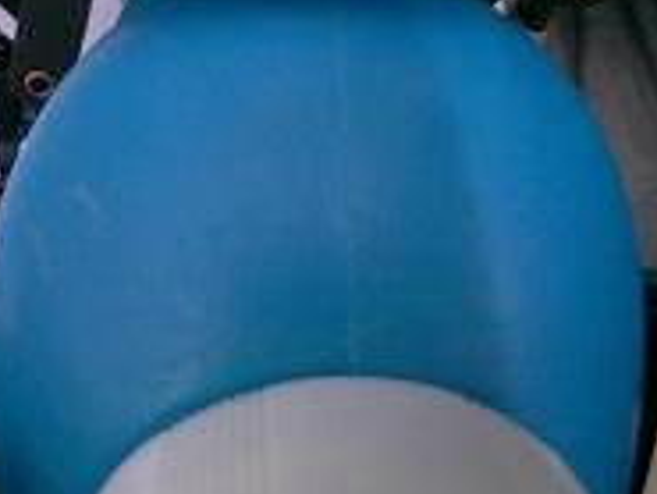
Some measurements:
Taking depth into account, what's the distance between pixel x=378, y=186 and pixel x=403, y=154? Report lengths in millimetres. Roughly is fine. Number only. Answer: 4
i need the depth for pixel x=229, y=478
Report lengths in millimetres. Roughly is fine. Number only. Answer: 53
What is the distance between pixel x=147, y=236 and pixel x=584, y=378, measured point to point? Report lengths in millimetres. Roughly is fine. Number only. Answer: 41
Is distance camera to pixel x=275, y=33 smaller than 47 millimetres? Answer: no
